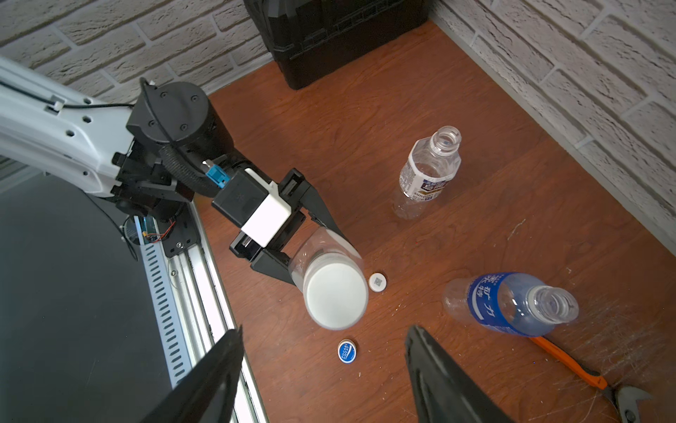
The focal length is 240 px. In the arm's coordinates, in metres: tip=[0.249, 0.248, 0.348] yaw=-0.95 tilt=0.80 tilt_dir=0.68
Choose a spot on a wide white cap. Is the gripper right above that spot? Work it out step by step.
Wide white cap: pixel (334, 281)
Going straight down, the gripper lands at: (333, 325)
Offset right in the image ≈ 0.001 m
Offset up in the image ≈ 0.025 m
Image right, in the arm's axes = (cos(yaw), sin(yaw)) = (cos(-0.95), sin(-0.95)) = (0.582, -0.813)
Image up, in the arm's axes = (-sin(yaw), cos(yaw)) = (0.813, 0.582)
Move = offset right × image right + offset up × image up = 0.001 × (0.582, -0.813) + 0.025 × (0.813, 0.582) = (0.021, 0.014) m
Goal = tip + move = (0.249, 0.248) + (0.021, 0.014) = (0.270, 0.262) m
Length of the move = √(0.021² + 0.014²) = 0.025 m
Lined up (within 0.02 m)? 0.025 ≥ 0.02, so no
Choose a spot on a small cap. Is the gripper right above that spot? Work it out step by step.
Small cap: pixel (346, 347)
Going straight down, the gripper lands at: (333, 325)
Offset right in the image ≈ 0.010 m
Offset up in the image ≈ -0.059 m
Image right, in the arm's axes = (cos(yaw), sin(yaw)) = (cos(-0.95), sin(-0.95)) = (0.582, -0.813)
Image up, in the arm's axes = (-sin(yaw), cos(yaw)) = (0.813, 0.582)
Move = offset right × image right + offset up × image up = 0.010 × (0.582, -0.813) + (-0.059) × (0.813, 0.582) = (-0.042, -0.042) m
Goal = tip + move = (0.249, 0.248) + (-0.042, -0.042) = (0.207, 0.206) m
Length of the move = √((-0.042)² + (-0.042)²) = 0.059 m
Lined up (within 0.02 m)? 0.059 ≥ 0.02, so no
